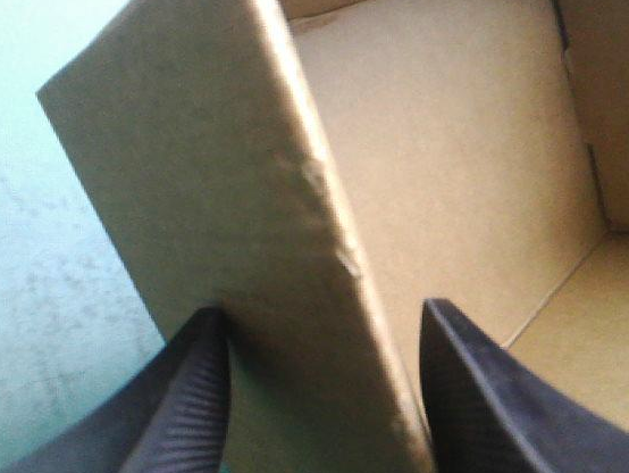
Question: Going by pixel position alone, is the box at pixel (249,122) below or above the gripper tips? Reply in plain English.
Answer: In the 2D image, the box at pixel (249,122) is above the gripper tips.

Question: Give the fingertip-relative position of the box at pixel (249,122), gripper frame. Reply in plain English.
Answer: Head 1.3 cm left, 5.1 cm up and 1.2 cm back.

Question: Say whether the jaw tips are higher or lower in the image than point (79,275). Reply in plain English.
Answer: The jaw tips are lower in the image.

